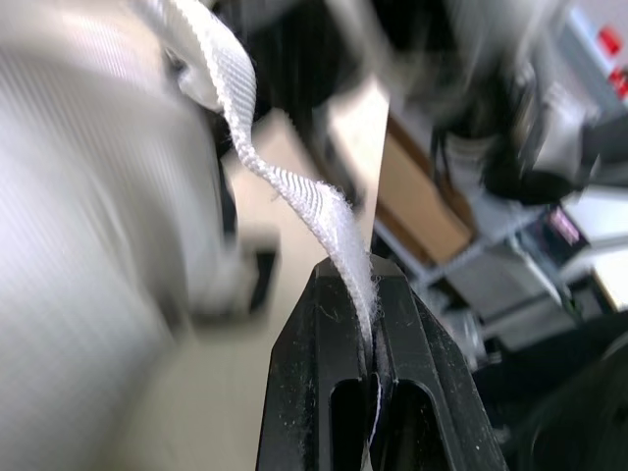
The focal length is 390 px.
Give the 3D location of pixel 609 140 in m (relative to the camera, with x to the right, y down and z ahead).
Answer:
(0.199, -0.066, 0.257)

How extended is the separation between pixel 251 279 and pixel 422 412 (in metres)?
0.114

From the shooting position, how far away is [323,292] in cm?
7.2

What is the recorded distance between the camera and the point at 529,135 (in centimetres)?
23.6

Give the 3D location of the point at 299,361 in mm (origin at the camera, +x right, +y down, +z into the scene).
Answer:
(-2, 20, 62)

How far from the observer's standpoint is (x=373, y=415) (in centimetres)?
6.3

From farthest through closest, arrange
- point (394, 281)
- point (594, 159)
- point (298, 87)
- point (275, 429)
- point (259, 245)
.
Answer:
1. point (594, 159)
2. point (259, 245)
3. point (298, 87)
4. point (394, 281)
5. point (275, 429)

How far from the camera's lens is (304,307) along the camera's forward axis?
0.239 ft

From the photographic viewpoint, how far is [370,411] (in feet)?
0.205

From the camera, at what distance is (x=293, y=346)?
0.065 meters

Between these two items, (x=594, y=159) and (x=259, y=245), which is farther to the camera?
(x=594, y=159)

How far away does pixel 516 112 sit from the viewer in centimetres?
21.3

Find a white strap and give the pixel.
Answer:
(293, 186)

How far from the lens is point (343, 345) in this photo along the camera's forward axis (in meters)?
0.062

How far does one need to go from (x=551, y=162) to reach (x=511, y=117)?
2.82 inches

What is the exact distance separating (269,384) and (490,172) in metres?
0.229
